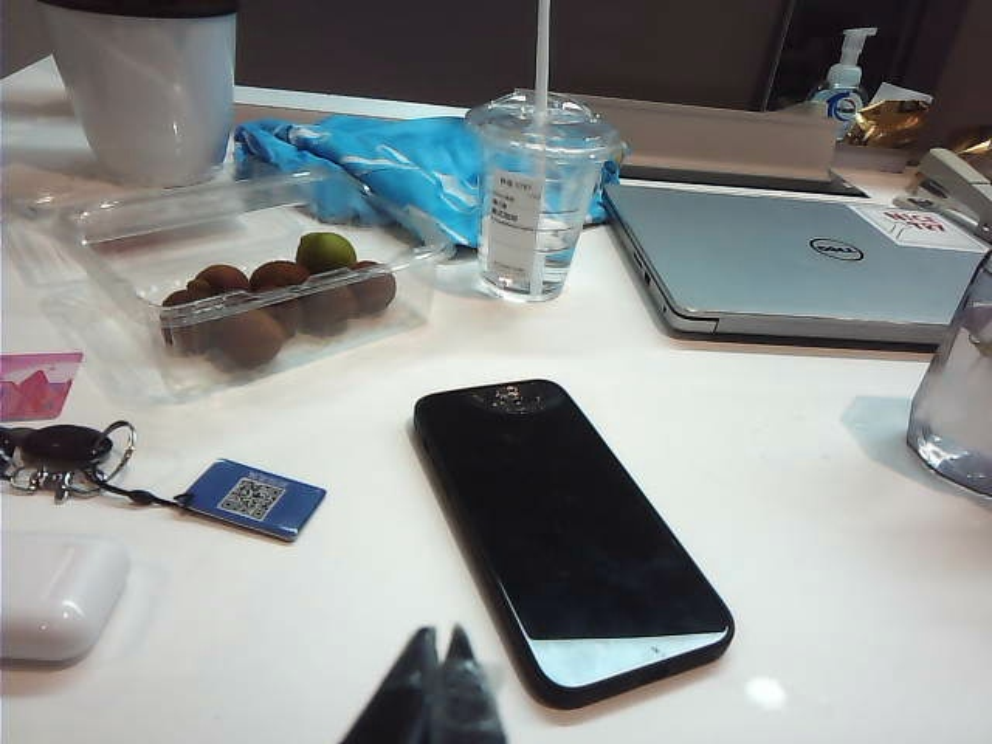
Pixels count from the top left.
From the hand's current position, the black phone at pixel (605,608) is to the right.
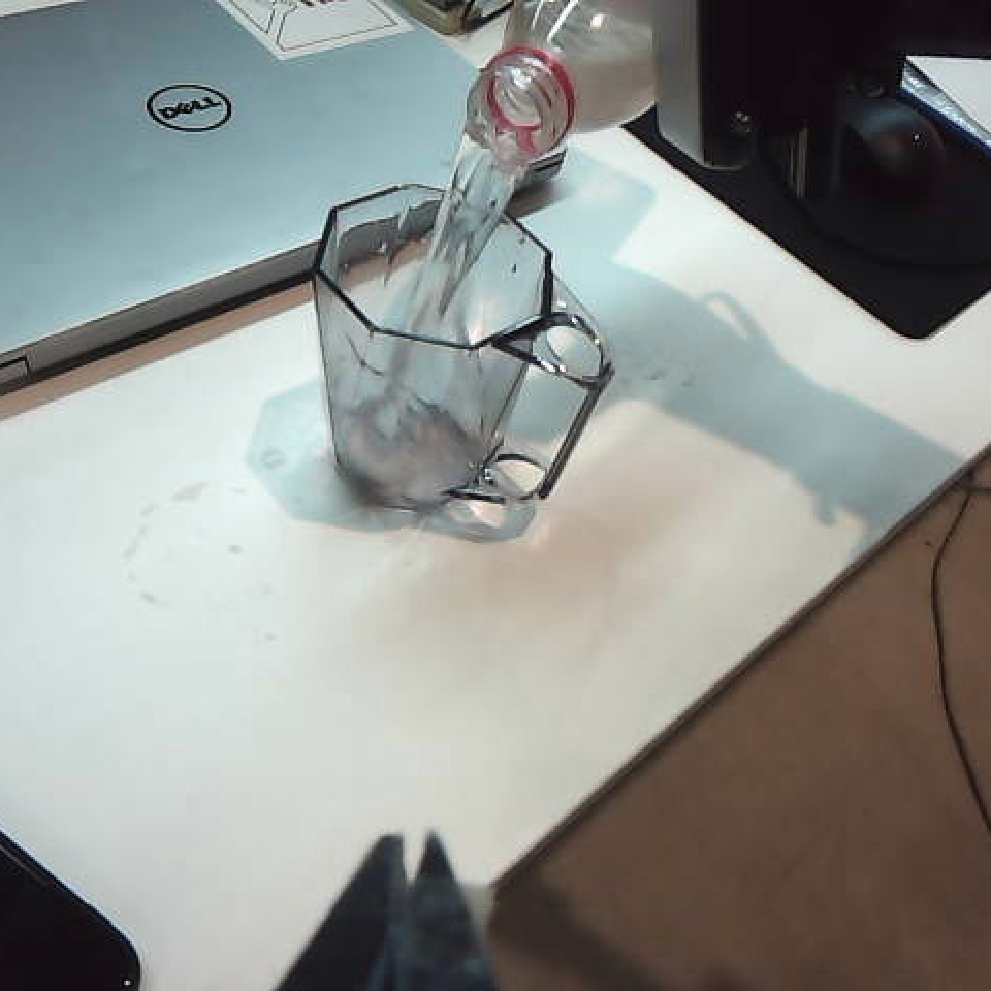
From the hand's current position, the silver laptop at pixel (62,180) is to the left.
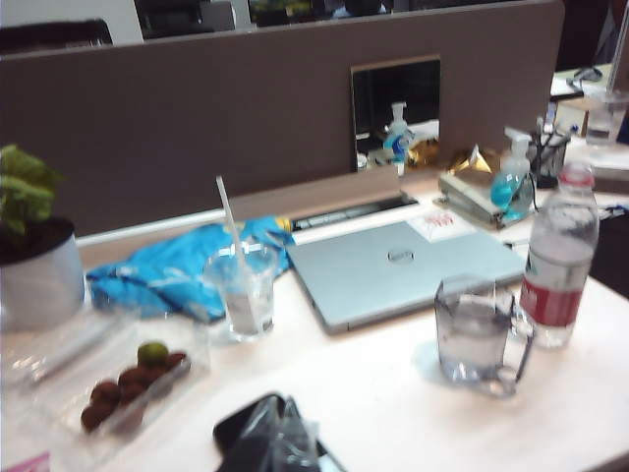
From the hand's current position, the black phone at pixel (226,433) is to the left.
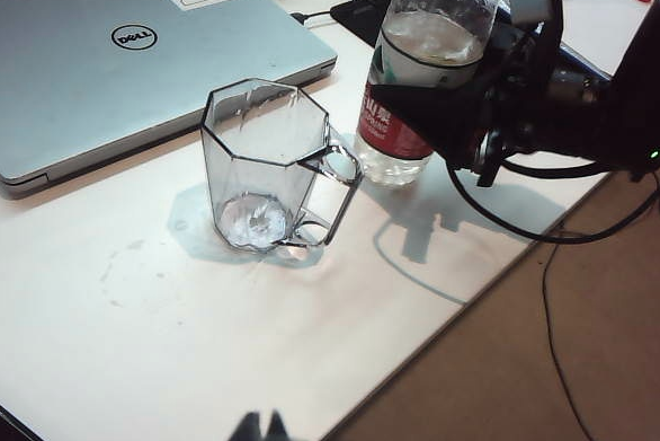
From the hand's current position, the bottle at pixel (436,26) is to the right.
